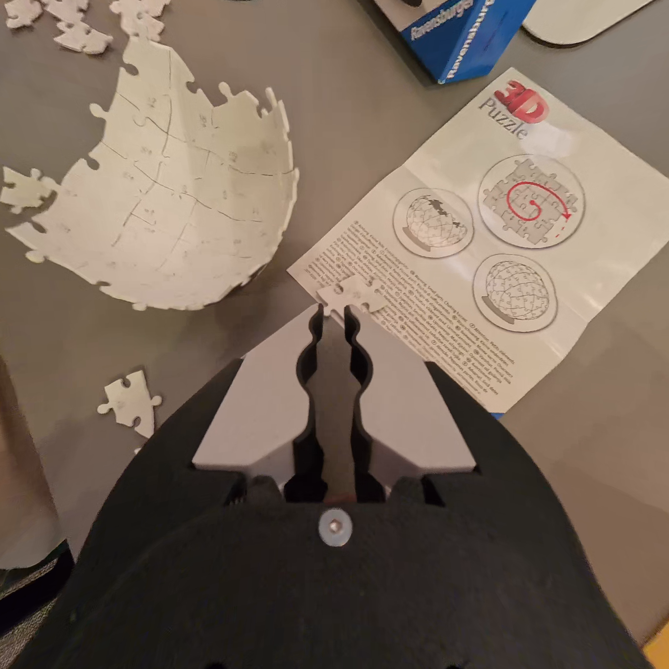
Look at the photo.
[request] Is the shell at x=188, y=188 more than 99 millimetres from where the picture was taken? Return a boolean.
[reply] True
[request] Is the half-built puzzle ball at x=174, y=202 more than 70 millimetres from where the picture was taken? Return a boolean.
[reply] True
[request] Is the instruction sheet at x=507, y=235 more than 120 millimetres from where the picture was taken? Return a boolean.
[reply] True
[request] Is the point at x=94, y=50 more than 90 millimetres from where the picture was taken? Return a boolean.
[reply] True
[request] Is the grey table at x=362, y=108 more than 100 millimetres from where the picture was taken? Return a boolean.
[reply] True
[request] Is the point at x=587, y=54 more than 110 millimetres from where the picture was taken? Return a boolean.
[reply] True
